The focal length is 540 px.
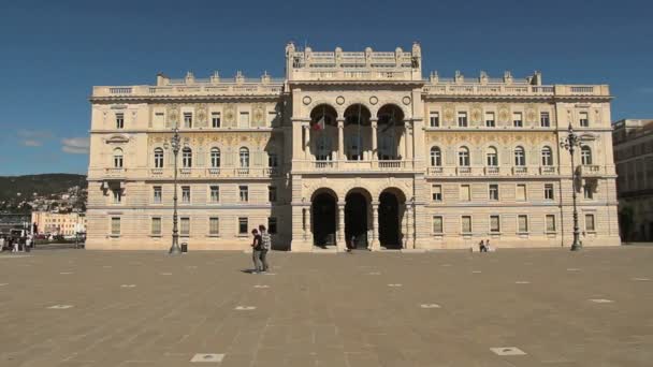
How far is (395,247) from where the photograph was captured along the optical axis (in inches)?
2217

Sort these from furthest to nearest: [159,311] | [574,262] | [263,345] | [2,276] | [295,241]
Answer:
[295,241]
[574,262]
[2,276]
[159,311]
[263,345]

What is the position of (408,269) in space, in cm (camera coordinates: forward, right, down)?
(2683, 409, 430)

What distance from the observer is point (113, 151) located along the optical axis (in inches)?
2351

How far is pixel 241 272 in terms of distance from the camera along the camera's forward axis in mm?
26031

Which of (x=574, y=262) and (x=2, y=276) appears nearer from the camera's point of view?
(x=2, y=276)

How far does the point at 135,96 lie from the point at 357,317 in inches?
2110

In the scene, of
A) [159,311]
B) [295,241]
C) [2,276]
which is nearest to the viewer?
[159,311]

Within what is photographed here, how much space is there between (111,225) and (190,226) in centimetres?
873

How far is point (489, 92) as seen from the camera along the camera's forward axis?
60.0 m

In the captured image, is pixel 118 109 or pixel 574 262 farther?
pixel 118 109

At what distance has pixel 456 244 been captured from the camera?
190 ft

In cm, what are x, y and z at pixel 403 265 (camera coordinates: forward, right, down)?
(3039, 433, 463)

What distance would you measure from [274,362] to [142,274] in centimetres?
1824

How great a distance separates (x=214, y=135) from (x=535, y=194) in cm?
3602

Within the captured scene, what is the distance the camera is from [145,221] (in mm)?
58938

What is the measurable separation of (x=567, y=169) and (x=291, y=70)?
106ft

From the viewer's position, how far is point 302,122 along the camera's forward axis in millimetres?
54375

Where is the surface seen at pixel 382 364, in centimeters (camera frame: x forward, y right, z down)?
(789, 83, 265)

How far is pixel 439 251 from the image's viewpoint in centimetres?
5103

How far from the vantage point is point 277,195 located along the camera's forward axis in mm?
59031

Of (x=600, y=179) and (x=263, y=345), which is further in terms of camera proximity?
(x=600, y=179)

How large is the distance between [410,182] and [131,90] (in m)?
32.3
